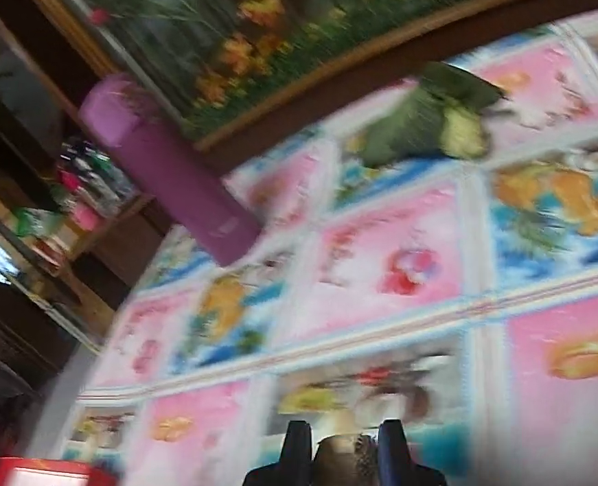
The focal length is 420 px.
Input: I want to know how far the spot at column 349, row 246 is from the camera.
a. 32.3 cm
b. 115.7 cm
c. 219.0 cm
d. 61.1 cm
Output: a
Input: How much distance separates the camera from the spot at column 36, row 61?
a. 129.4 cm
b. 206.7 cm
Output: a
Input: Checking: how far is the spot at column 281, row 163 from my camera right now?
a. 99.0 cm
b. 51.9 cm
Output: b
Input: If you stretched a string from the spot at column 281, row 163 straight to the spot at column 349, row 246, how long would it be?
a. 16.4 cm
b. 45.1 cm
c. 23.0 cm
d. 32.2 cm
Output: c
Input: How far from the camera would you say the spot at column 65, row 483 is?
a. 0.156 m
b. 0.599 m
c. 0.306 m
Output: c
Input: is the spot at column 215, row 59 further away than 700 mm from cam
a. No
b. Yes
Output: b
